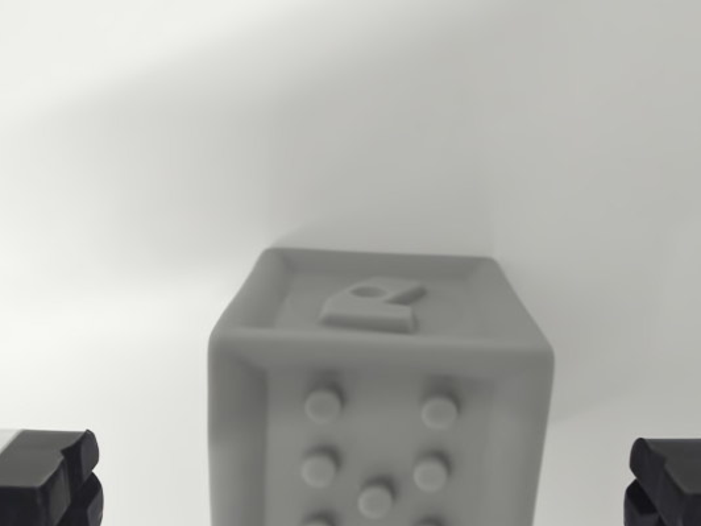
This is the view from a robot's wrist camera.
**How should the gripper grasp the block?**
By its left and right sides, gently.

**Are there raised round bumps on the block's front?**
Yes, the front face has several raised round bumps.

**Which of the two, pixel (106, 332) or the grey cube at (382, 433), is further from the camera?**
pixel (106, 332)

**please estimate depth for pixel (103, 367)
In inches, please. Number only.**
6.5

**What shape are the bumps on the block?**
Round, like short pegs.

